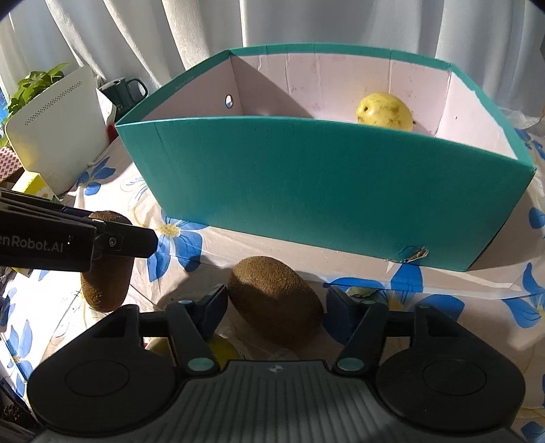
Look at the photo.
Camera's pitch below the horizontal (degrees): 50
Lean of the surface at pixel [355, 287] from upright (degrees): 90
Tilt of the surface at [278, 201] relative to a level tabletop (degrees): 88
